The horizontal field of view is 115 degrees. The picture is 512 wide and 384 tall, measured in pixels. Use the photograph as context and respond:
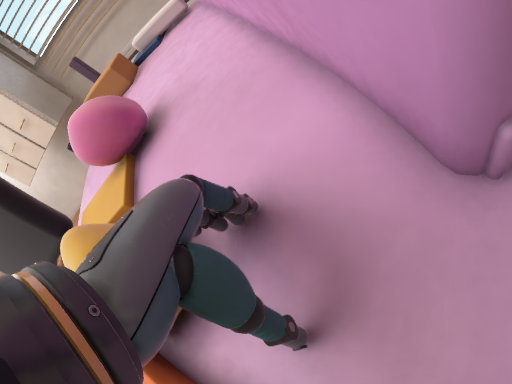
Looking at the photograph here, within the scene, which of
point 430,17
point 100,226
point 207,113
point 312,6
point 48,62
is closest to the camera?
point 430,17

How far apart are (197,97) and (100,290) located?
398 mm

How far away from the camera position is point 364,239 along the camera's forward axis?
164 mm

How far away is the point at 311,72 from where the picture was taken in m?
0.27

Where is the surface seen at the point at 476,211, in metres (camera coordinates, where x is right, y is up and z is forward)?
(0.142, -0.013, 0.122)

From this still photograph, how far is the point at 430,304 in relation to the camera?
0.12 meters

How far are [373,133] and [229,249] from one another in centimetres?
16.3

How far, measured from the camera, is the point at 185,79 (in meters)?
0.49

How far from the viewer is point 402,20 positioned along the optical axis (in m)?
0.08

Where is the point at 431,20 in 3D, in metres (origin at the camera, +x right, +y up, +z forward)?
(0.066, 0.064, 0.065)

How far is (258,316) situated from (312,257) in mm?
81

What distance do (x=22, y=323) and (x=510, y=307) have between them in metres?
0.21

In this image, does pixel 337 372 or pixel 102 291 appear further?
pixel 337 372

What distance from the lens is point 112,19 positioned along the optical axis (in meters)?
1.97

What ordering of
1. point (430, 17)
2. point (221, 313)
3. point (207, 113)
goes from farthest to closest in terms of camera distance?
point (207, 113), point (221, 313), point (430, 17)

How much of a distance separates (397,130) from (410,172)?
0.04 metres

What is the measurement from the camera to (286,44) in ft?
1.06

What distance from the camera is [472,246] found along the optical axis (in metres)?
0.12

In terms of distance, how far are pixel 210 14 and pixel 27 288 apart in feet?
2.77

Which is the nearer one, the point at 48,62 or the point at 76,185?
the point at 48,62

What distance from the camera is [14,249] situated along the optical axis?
1.818ft

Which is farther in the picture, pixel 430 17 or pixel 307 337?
pixel 307 337

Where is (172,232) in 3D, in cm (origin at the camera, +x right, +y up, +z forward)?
(-3.3, -1.6, 9.7)
